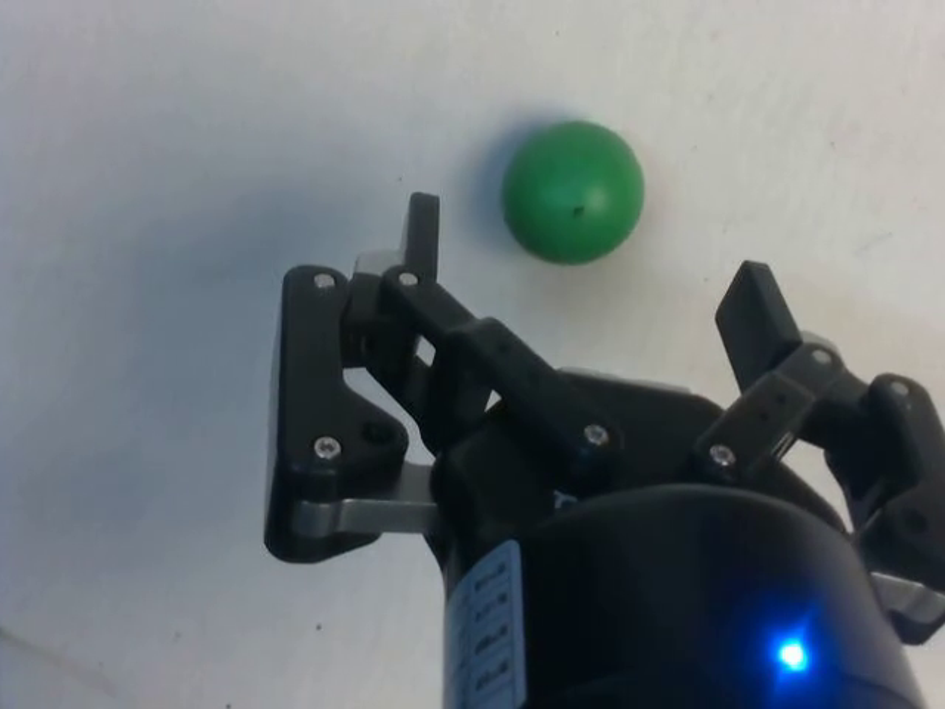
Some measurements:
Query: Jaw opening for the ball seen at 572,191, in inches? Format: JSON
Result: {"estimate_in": 1.7}
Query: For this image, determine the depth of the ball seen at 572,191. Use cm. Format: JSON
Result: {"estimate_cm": 25.8}
